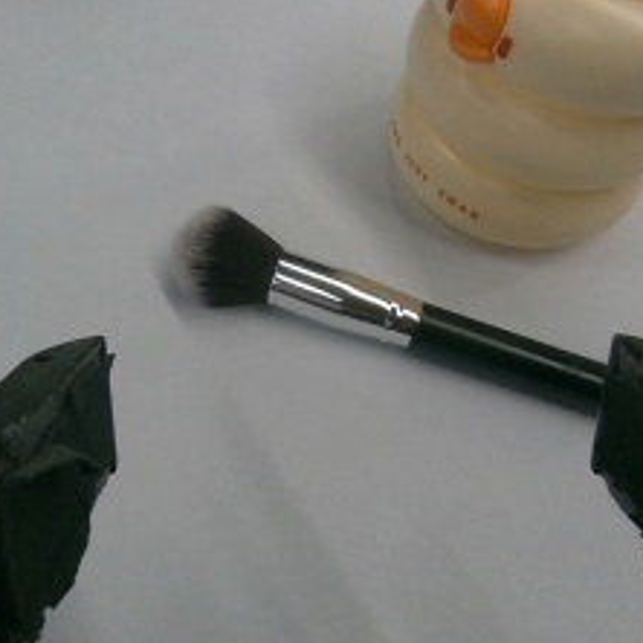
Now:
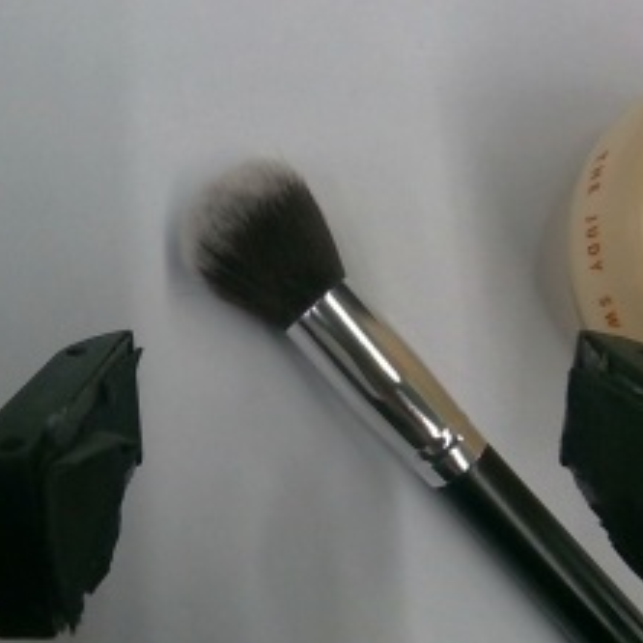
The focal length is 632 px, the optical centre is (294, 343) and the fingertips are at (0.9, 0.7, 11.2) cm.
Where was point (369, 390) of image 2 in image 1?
[332, 306]
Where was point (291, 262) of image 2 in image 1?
[249, 251]
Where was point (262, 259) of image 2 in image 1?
[231, 256]
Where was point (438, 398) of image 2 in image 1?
[380, 288]
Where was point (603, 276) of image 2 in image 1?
[433, 181]
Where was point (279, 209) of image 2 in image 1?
[227, 225]
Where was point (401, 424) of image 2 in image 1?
[363, 317]
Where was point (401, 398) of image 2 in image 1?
[354, 295]
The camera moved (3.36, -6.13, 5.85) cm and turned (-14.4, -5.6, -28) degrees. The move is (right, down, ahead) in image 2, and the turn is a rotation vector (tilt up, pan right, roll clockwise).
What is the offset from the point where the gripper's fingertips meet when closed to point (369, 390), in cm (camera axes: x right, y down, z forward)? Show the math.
Match in image 1: (332, 306)
Lens distortion: small
With the camera's turn undone = (332, 306) rotated by (14.4, 5.6, 28) degrees = (449, 185)
Disparity in y = 185 - 390 = -205 px
Pixels from centre = 185 - 343 = -158 px
Depth = (focal length * move down - pixels from centre * move ahead) / disparity = (632 * (-6.13) - (-158) * 5.85) / (-205) = (-3874.16 - (-924.3)) / (-205) = -2949.86 / (-205) = 14.4 cm
Right of the camera = (x - centre x) * depth / focal length = (369 - 294) * 14.4 / 632 = 1.7 cm
Down from the camera = (y - centre y) * depth / focal length = (390 - 343) * 14.4 / 632 = 1.1 cm
Offset = (right, down, depth) - fingertips = (1.7, 1.1, 14.4) - (0.9, 0.7, 11.2) = (0.8, 0.4, 3.2) cm
Is that point where the fingertips would close? no
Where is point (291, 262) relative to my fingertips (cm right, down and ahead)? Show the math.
Match in image 1: (249, 251)
Lens distortion: small
With the camera's turn undone = (249, 251) rotated by (14.4, 5.6, 28) degrees = (400, 89)
Disparity in y = 89 - 262 = -173 px
Pixels from centre = 89 - 343 = -254 px
Depth = (focal length * move down - pixels from centre * move ahead) / disparity = (632 * (-6.13) - (-254) * 5.85) / (-173) = (-3874.16 - (-1485.9)) / (-173) = -2388.26 / (-173) = 13.8 cm
Right of the camera = (x - centre x) * depth / focal length = (291 - 294) * 13.8 / 632 = -0.1 cm
Down from the camera = (y - centre y) * depth / focal length = (262 - 343) * 13.8 / 632 = -1.8 cm
Offset = (right, down, depth) - fingertips = (-0.1, -1.8, 13.8) - (0.9, 0.7, 11.2) = (-1.0, -2.5, 2.6) cm
Is that point where the fingertips would close? no
